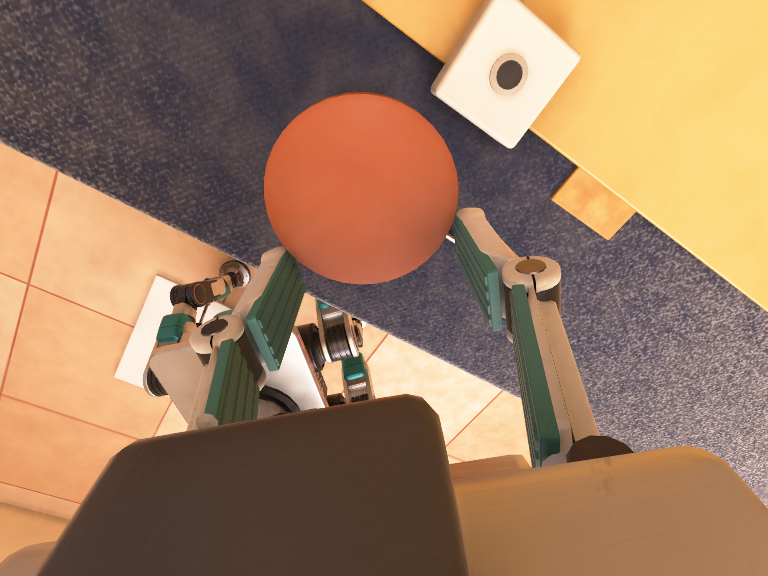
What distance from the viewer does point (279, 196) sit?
16.6 cm

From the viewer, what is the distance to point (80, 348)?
1.445 meters

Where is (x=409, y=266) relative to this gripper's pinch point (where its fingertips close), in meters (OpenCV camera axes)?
(0.015, -0.002, 0.012)

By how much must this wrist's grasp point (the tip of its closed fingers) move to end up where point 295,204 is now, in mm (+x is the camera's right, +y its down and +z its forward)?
(-33, -27, -5)

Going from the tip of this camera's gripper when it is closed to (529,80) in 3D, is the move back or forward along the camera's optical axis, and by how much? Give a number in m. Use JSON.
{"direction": "forward", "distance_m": 0.171}

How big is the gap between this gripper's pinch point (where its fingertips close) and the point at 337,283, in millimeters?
304

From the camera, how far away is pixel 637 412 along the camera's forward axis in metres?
0.604

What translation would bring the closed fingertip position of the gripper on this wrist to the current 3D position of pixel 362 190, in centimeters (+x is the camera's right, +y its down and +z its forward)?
(-0.5, -3.2, -0.6)

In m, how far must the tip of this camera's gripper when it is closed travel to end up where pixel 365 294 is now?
0.310

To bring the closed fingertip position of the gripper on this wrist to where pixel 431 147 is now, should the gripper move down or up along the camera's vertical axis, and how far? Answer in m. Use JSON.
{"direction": "up", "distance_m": 0.047}

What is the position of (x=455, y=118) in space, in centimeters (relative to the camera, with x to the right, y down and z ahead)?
(6.8, -16.1, 38.9)

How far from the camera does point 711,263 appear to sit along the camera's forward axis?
47.4 cm

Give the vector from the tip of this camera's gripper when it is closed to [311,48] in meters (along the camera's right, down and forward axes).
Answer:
(-0.059, -0.200, 0.183)

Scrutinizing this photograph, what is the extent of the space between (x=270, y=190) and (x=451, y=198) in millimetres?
74

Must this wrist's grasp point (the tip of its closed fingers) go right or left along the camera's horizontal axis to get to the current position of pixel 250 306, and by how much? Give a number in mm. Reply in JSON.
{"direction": "left", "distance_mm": 43}

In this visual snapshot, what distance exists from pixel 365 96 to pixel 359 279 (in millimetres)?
76

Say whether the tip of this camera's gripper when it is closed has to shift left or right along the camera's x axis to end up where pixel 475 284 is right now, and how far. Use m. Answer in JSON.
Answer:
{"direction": "right", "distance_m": 0.037}

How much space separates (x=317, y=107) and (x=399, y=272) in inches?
2.99

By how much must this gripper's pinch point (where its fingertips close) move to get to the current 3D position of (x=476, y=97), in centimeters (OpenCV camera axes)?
(8.2, -15.5, 17.6)

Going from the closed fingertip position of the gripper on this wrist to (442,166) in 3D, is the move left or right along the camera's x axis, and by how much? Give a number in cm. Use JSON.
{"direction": "right", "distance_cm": 2.7}
